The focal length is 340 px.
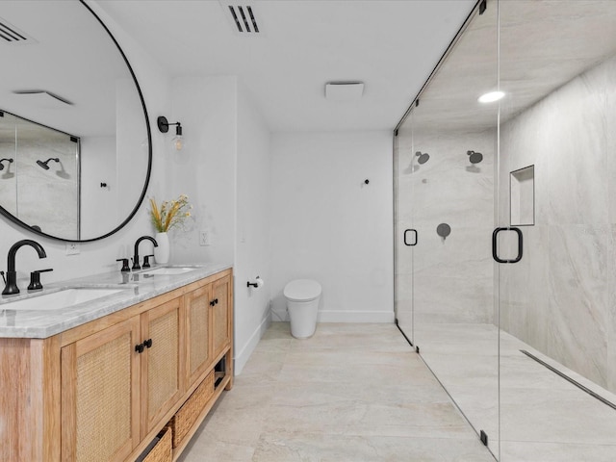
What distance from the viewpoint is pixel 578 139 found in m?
1.17

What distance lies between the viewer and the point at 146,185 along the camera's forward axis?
2.38m

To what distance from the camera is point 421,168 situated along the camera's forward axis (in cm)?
297

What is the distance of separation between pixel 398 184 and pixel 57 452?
371 cm

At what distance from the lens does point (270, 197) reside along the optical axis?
4320 mm

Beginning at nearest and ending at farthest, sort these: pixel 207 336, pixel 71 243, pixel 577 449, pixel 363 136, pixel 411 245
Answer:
pixel 577 449, pixel 71 243, pixel 207 336, pixel 411 245, pixel 363 136

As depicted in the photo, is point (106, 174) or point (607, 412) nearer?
point (607, 412)

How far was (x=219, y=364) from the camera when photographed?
247cm

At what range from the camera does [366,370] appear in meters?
2.83

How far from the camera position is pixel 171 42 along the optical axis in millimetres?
2266

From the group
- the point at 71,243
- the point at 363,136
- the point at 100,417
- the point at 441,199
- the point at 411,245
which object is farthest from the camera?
the point at 363,136

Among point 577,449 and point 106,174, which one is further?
point 106,174

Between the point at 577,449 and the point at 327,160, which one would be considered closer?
the point at 577,449

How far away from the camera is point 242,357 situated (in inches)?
112

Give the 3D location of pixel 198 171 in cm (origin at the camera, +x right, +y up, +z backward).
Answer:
(-86, 47, -272)

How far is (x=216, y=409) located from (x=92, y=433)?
1288 millimetres

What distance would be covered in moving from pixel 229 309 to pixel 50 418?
1614mm

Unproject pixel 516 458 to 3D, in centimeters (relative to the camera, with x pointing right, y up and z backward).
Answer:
(97, -106, -161)

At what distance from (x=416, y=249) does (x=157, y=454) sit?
2.51m

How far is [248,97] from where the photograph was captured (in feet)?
10.3

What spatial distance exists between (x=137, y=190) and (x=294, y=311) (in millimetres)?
2000

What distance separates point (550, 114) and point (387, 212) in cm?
299

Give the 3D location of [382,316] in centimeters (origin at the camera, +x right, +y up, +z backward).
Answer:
(92, -105, -424)
